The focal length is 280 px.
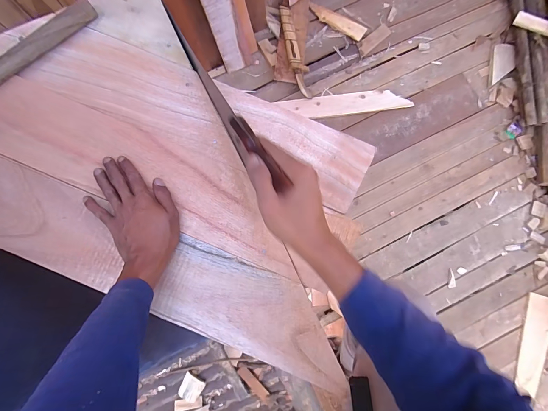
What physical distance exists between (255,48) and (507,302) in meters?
1.509

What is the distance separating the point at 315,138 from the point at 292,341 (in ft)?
0.984

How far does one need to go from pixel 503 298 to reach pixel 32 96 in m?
1.578

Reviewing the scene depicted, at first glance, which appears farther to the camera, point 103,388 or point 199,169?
point 199,169

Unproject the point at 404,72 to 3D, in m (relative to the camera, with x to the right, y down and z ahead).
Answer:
(0.617, -0.628, 1.326)

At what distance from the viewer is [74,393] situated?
258 millimetres

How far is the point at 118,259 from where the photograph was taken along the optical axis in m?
0.403

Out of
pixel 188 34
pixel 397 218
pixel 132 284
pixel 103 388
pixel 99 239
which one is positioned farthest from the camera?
pixel 397 218

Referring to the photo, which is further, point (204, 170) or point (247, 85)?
point (247, 85)

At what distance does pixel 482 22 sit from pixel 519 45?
0.231 m

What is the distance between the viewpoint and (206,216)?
0.418 metres

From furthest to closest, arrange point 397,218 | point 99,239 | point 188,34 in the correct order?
point 397,218
point 188,34
point 99,239

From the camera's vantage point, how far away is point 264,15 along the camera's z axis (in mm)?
1274

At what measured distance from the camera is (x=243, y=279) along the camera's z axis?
0.408 metres

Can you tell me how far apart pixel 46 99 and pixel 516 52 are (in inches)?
70.20

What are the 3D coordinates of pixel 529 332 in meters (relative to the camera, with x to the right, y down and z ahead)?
(1.002, 0.498, 1.126)

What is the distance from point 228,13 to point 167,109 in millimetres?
831

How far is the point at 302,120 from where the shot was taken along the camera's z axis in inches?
17.52

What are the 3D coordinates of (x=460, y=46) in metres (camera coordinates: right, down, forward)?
(0.912, -0.780, 1.368)

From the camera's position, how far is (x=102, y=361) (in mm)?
281

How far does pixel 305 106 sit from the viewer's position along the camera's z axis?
124.6 centimetres

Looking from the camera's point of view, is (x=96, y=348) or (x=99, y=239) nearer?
(x=96, y=348)

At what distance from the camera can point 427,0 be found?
1393mm
